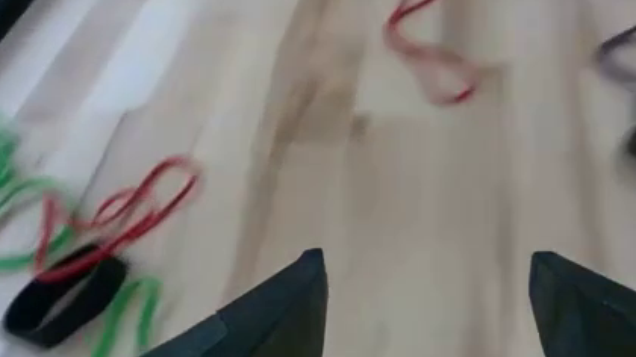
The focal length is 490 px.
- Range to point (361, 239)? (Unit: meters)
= 0.239
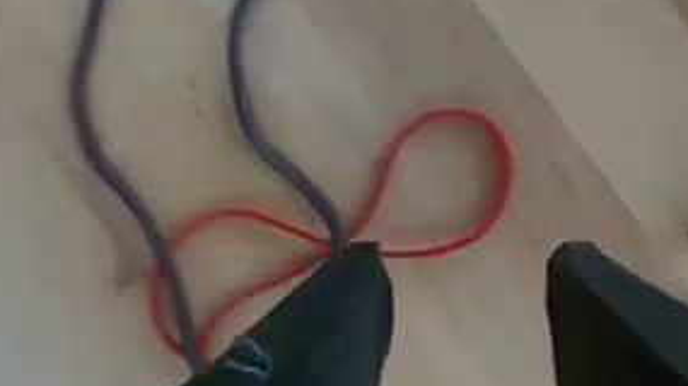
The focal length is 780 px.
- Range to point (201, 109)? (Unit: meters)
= 0.166
